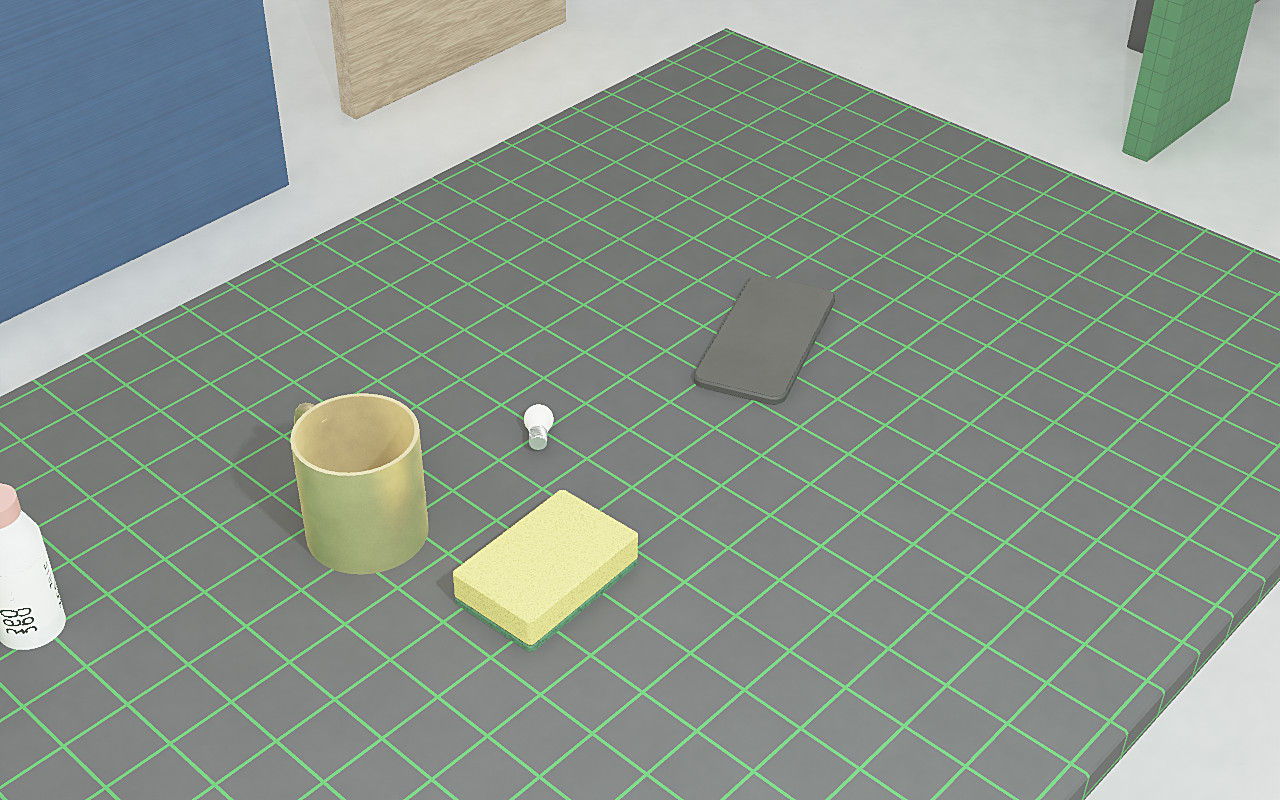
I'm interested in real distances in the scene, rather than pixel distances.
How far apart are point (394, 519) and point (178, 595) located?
0.159m

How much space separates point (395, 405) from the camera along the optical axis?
118.1cm

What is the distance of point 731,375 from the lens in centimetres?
134.3

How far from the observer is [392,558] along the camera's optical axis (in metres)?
1.177

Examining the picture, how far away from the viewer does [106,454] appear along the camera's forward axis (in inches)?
50.19

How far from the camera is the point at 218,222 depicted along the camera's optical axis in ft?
9.106

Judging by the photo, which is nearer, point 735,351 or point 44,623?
point 44,623

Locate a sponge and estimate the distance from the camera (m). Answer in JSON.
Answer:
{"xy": [545, 569], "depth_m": 1.139}

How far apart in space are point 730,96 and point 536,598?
75.9cm

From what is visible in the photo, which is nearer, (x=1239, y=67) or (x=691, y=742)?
(x=691, y=742)

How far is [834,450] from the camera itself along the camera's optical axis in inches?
50.61

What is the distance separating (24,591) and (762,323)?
61.7 cm

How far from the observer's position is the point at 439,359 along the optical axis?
1.370 metres

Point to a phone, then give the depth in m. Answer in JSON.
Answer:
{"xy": [765, 340], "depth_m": 1.380}

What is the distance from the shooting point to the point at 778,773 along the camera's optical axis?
41.17 inches

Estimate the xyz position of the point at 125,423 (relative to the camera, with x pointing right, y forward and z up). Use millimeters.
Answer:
(-399, 1303, -18)

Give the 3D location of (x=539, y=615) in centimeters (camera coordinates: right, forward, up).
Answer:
(-6.6, 110.8, -14.2)

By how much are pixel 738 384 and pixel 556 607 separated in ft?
0.963
